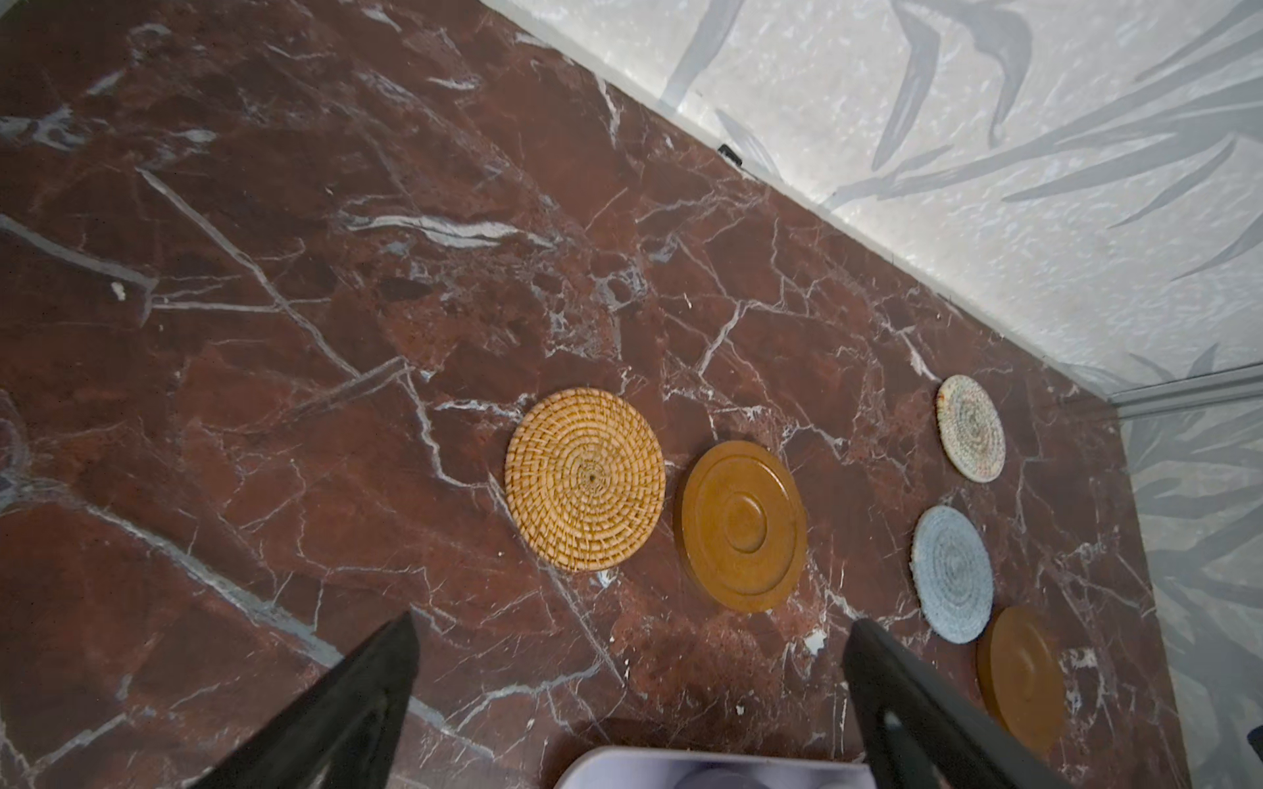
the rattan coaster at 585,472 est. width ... 104 millimetres
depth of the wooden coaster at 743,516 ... 318 millimetres
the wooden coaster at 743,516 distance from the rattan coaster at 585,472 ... 121 millimetres
